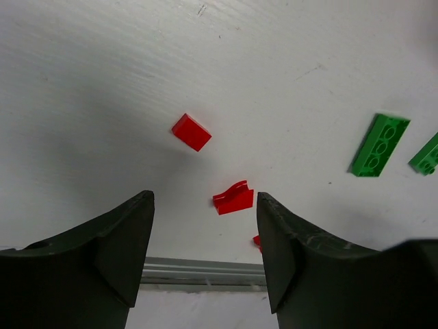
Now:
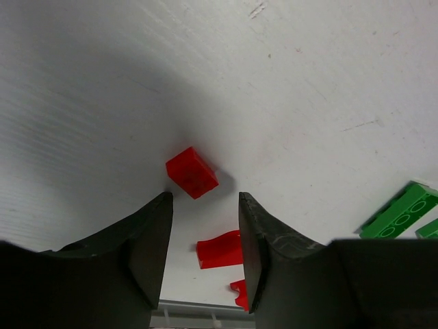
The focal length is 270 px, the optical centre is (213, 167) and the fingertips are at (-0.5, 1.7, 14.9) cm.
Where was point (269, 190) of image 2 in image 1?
[255, 139]
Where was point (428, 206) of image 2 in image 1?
[399, 131]
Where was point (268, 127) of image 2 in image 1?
[236, 87]
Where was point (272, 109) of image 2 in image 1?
[234, 73]
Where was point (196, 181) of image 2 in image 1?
[195, 137]
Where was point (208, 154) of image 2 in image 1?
[198, 116]
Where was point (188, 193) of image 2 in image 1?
[191, 147]
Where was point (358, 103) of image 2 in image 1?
[298, 55]
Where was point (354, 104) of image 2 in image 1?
[295, 57]
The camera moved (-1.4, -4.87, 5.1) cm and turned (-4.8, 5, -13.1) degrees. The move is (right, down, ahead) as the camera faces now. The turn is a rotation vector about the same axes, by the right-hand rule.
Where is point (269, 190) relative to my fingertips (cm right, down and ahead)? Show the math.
Match in image 1: (255, 139)
Lens distortion: small
Corrected for the turn = (255, 139) rotated by (4.8, -5, 13.1) degrees = (239, 124)
Disparity in y = 124 - 190 = -66 px
Pixels from centre = 124 - 167 = -43 px
Depth = (focal length * move down - pixels from centre * move ahead) / disparity = (270 * (-4.87) - (-43) * 5.1) / (-66) = (-1314.9 - (-219.3)) / (-66) = -1095.6 / (-66) = 16.6 cm
Right of the camera = (x - centre x) * depth / focal length = (269 - 213) * 16.6 / 270 = 3.4 cm
Down from the camera = (y - centre y) * depth / focal length = (190 - 167) * 16.6 / 270 = 1.4 cm
Offset = (right, down, depth) - fingertips = (3.4, 1.4, 16.6) - (-0.5, 1.7, 14.9) = (3.9, -0.3, 1.7) cm
Would closing now pinch that exact spot? maybe
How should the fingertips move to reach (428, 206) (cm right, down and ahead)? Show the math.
Match in image 1: (399, 131)
Lens distortion: small
Corrected for the turn = (399, 131) rotated by (4.8, -5, 13.1) degrees = (373, 149)
Disparity in y = 149 - 206 = -57 px
Pixels from centre = 149 - 167 = -18 px
Depth = (focal length * move down - pixels from centre * move ahead) / disparity = (270 * (-4.87) - (-18) * 5.1) / (-57) = (-1314.9 - (-91.8)) / (-57) = -1223.1 / (-57) = 21.5 cm
Right of the camera ~ 17.4 cm
Down from the camera ~ 3.2 cm
Offset = (right, down, depth) - fingertips = (17.4, 3.2, 21.5) - (-0.5, 1.7, 14.9) = (17.9, 1.5, 6.6) cm
Would closing now pinch that exact spot? no
